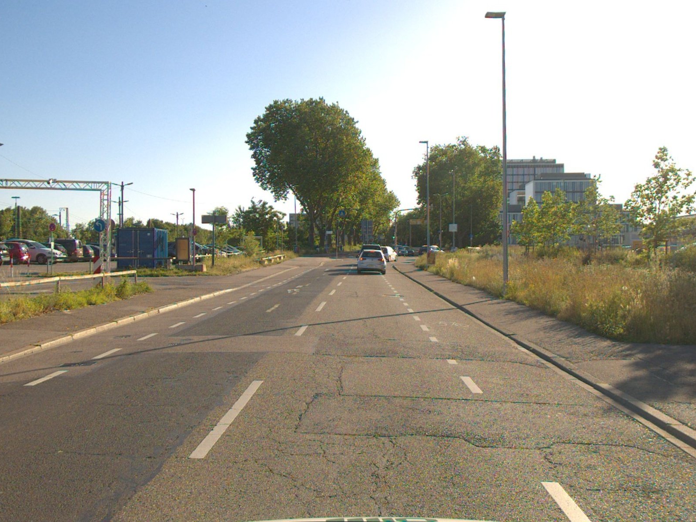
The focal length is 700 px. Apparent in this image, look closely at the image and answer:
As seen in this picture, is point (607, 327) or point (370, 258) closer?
point (607, 327)

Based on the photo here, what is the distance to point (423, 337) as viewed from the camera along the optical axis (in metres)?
11.9

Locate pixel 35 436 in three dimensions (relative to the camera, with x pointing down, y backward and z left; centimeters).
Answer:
(135, -567, 252)

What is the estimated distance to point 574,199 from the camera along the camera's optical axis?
42657 millimetres

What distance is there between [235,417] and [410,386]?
227 centimetres

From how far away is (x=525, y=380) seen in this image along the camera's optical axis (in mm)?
8348

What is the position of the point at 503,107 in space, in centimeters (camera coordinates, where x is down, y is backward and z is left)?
(-462, -2220, -493)

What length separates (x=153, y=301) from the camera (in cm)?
1910

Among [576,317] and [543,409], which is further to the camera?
[576,317]

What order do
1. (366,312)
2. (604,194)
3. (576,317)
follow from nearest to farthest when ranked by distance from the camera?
(576,317) → (366,312) → (604,194)

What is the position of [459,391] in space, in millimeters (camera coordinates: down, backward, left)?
(1335, -7561, -1193)

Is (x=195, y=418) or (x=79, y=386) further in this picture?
(x=79, y=386)

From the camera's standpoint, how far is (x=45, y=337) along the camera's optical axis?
1196cm

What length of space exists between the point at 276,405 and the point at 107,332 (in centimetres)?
717

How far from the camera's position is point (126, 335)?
40.5 ft

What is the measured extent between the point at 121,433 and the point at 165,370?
295cm

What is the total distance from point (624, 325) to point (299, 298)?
9389 millimetres

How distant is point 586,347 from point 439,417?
5.29 metres

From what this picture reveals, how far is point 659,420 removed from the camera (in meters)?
6.53

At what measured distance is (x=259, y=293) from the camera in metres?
21.9

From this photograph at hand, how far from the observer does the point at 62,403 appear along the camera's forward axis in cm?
691

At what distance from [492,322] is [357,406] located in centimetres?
866

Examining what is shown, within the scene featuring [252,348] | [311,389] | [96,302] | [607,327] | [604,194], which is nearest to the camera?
[311,389]
